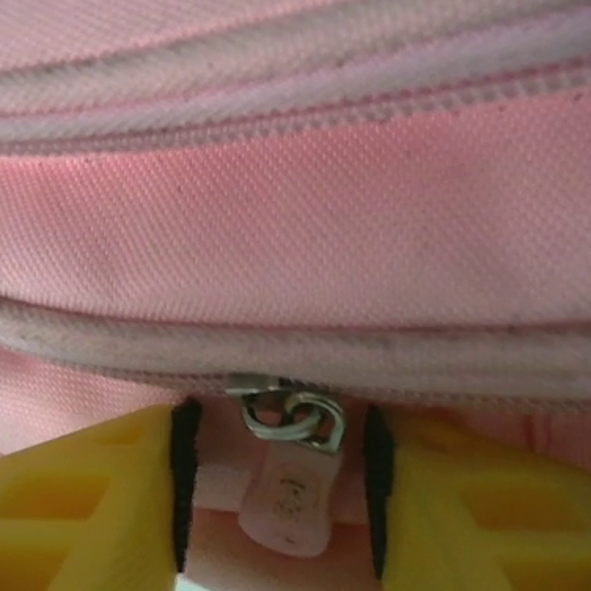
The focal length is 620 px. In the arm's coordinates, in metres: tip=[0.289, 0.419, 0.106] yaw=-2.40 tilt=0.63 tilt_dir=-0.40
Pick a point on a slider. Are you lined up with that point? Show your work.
Slider: pixel (278, 407)
Going straight down, the gripper lands at: (280, 434)
Gap right in the image ≈ 0.004 m
Gap up in the image ≈ 0.007 m
Image right, in the arm's axes = (cos(yaw), sin(yaw)) = (cos(-2.40), sin(-2.40)) = (-0.737, -0.675)
Image up, in the arm's axes = (-sin(yaw), cos(yaw)) = (0.675, -0.737)
Move = gap right * image right + gap up * image up = 0.004 * (-0.737, -0.675) + 0.007 * (0.675, -0.737) = (0.002, -0.008) m
New position = tip + move = (0.289, 0.419) + (0.002, -0.008) = (0.291, 0.411) m
Length of the move = sqrt(0.002^2 + (-0.008)^2) = 0.008 m
Lined up (within 0.02 m)? 0.008 < 0.02, so yes
